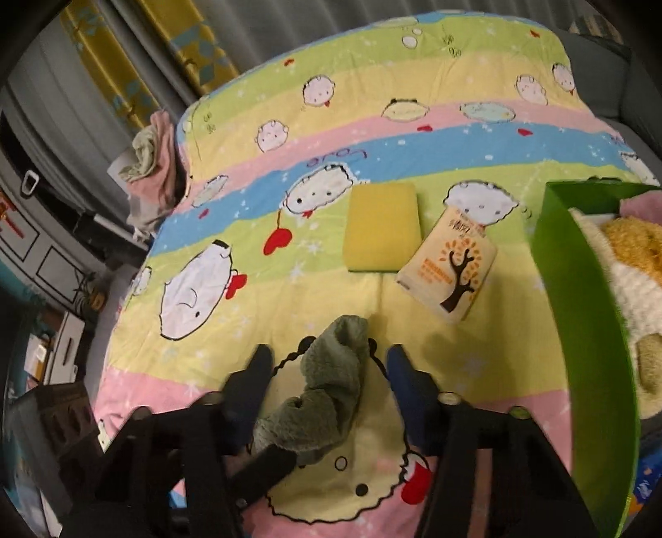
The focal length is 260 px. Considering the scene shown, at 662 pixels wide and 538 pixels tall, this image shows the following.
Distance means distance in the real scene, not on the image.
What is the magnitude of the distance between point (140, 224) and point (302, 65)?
59.3cm

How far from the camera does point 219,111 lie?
1.563 ft

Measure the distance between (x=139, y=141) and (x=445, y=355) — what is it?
0.866 m

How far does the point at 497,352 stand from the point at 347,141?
0.386 meters

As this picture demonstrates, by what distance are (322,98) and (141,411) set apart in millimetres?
561

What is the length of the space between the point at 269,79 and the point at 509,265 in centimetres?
57.6

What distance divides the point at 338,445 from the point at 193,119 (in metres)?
0.732

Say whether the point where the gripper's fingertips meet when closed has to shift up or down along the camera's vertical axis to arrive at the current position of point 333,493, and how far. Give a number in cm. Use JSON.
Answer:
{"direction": "down", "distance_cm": 10.5}

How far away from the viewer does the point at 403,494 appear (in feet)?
0.374

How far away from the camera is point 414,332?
0.180 meters

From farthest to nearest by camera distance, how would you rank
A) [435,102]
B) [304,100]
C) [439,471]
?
1. [304,100]
2. [435,102]
3. [439,471]

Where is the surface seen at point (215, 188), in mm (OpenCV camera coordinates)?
(-254, -212, 503)

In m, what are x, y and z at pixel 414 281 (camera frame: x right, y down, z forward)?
(0.056, -0.001, 0.160)

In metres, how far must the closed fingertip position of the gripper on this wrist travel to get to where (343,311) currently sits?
0.087

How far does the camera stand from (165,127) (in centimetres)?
51.0

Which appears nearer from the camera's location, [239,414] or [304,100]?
[239,414]

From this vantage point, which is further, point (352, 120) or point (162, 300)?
point (352, 120)

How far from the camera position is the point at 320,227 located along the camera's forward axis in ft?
0.943

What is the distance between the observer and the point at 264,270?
289 mm

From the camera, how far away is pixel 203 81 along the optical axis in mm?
688

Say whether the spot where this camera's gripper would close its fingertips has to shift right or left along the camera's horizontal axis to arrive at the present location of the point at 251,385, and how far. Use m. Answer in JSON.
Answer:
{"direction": "left", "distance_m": 0.029}

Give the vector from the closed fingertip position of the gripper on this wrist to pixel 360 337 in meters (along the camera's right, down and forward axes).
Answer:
(0.019, -0.002, 0.031)

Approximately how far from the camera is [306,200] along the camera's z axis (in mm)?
331

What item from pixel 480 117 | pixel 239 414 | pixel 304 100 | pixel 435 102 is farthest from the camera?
pixel 304 100

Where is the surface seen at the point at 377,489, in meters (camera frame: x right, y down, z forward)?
(0.031, 0.132, 0.121)

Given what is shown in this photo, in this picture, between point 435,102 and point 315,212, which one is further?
point 435,102

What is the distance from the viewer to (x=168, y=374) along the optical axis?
0.850 feet
